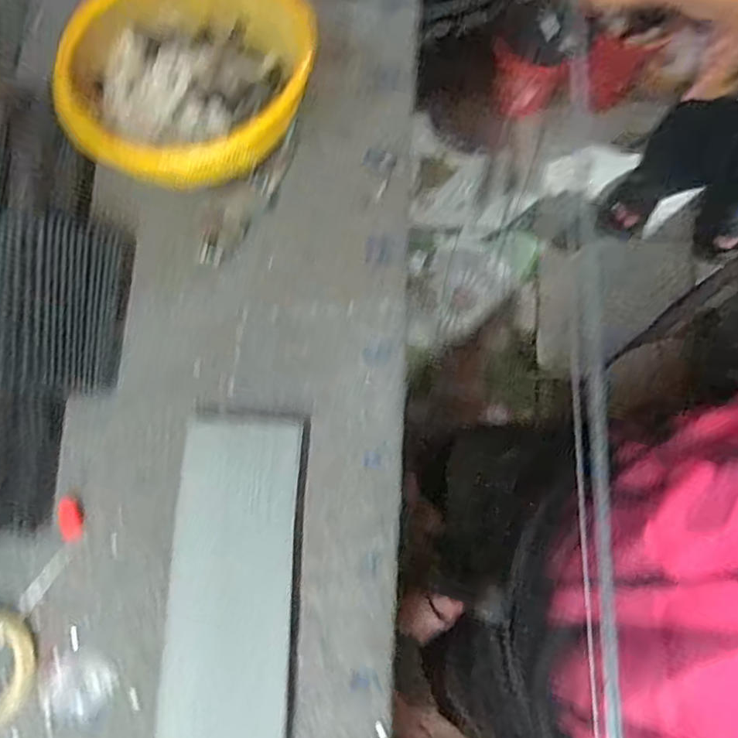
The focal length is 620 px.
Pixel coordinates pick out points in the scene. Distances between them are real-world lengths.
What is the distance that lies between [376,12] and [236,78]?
0.19m

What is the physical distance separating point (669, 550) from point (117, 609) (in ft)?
1.45

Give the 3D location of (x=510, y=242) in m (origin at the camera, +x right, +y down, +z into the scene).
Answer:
(0.361, -0.315, 1.653)

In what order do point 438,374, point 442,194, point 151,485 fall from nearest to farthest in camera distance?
point 151,485 → point 438,374 → point 442,194

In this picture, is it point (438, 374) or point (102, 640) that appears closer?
point (102, 640)

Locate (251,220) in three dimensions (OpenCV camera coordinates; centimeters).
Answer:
(-11.4, -13.9, 61.0)

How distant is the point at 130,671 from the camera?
493 millimetres

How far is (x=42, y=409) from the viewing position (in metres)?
0.53

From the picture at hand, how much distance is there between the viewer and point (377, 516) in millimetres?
550

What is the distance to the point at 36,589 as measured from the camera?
499 mm

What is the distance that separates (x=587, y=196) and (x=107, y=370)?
144.6 cm

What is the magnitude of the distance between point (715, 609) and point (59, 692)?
0.50 metres

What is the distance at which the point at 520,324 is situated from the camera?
1.60 m

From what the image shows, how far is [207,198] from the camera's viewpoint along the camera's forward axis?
0.59 m

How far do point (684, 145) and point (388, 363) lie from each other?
4.100 feet

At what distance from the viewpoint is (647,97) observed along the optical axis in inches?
64.06

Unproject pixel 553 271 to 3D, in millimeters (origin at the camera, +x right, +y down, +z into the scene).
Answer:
(472, -241, 1654)

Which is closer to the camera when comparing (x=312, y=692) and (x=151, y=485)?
(x=312, y=692)

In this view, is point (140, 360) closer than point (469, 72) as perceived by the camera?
Yes

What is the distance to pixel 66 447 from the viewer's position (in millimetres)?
533

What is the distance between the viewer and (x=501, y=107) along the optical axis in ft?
5.33

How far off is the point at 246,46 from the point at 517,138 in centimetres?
117.0

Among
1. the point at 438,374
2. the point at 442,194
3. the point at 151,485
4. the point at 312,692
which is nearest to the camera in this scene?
the point at 312,692
